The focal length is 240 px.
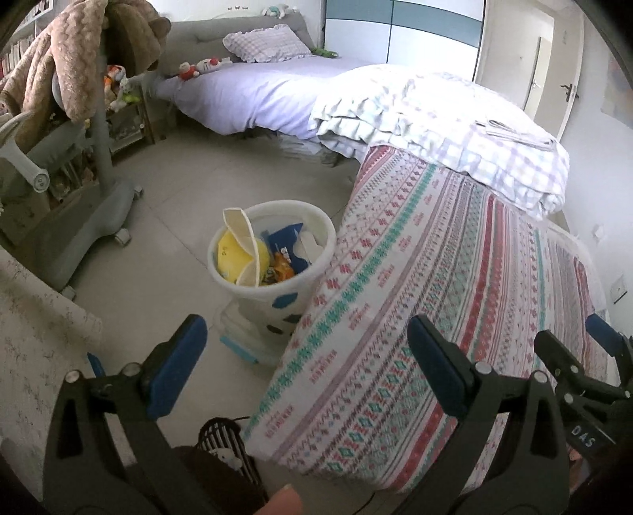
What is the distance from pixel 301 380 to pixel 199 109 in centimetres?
124.8

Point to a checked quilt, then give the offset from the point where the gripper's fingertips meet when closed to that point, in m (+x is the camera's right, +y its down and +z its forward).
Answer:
[454,122], offset (0.330, -0.318, 0.288)

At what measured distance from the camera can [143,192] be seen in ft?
2.962

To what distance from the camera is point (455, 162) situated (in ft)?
1.404

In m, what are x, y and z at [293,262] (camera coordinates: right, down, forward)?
(-0.021, 0.020, 0.374)

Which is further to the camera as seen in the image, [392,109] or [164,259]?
[164,259]

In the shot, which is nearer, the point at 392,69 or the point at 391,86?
the point at 391,86

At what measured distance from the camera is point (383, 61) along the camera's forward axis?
183.1 cm

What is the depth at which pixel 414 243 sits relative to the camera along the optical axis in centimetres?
33.5

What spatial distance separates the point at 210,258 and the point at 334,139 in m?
0.490

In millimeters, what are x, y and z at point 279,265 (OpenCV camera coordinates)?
(-42, 25, 374)

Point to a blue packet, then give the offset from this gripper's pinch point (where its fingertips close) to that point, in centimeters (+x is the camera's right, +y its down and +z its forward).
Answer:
[288,247], offset (-2.9, -3.8, 25.6)

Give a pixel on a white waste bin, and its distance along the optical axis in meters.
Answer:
(321, 227), 0.364 meters

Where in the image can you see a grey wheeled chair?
(91, 206)

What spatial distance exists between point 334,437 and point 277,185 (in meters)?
0.877

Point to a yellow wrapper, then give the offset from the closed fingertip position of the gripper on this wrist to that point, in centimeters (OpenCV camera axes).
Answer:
(234, 259), offset (-10.1, -2.1, 20.2)

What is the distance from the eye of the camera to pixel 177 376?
0.072 metres

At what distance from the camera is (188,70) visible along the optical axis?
2.974ft

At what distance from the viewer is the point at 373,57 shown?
1.861 m

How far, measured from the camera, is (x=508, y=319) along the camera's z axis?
25.1cm

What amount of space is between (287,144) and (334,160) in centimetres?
22.3

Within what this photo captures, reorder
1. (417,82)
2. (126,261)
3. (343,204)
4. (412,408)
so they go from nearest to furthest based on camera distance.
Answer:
(412,408), (417,82), (126,261), (343,204)

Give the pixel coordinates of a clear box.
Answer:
(241, 340)
